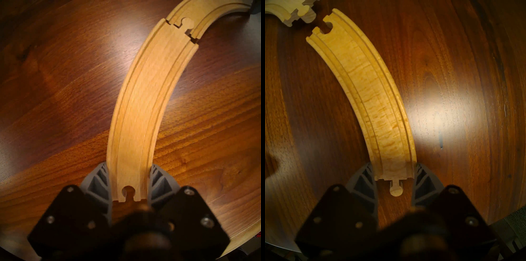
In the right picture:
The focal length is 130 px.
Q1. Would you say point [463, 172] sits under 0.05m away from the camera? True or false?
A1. false

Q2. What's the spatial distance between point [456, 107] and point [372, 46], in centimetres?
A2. about 8.9cm

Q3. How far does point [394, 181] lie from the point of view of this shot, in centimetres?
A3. about 11.0cm

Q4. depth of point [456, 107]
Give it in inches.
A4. about 4.6in

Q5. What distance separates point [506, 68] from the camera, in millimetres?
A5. about 111mm

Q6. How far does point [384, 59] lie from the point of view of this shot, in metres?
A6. about 0.109m

